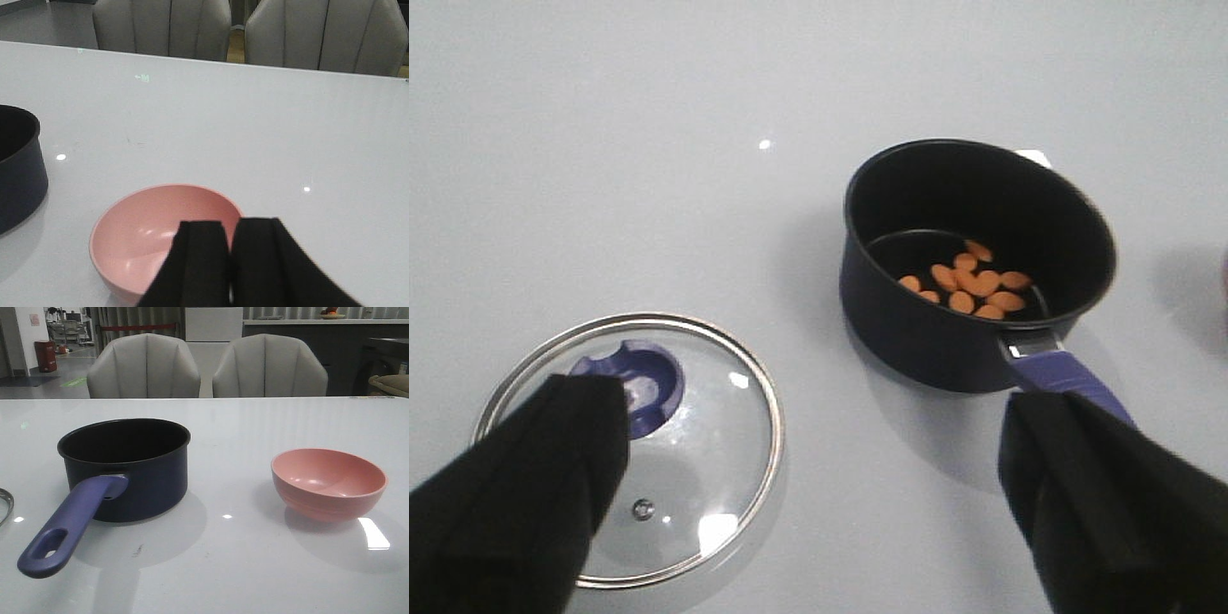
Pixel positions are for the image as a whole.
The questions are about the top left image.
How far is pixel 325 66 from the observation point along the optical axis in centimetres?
112.9

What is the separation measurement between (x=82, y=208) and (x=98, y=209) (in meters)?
0.018

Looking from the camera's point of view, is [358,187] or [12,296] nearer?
[12,296]

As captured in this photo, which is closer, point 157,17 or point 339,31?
point 339,31

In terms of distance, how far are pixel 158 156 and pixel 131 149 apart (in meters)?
0.048

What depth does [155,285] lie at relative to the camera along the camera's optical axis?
8.4 cm

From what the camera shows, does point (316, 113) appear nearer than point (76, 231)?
No

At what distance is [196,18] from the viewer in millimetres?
1192

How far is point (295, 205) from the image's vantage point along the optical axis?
0.454 metres

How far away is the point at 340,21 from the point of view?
3.545 ft

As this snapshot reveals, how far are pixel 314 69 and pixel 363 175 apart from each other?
0.712 metres

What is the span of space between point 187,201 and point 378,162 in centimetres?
28.4

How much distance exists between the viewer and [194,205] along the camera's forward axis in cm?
40.4

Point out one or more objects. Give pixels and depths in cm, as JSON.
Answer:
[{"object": "pink bowl", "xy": [140, 235], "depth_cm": 38.4}]

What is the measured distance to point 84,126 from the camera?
647mm

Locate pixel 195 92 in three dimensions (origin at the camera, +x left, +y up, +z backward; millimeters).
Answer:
(17, 119, -757)

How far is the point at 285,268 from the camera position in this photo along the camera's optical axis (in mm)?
88

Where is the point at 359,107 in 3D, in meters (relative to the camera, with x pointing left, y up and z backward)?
(-0.274, 0.082, -0.674)
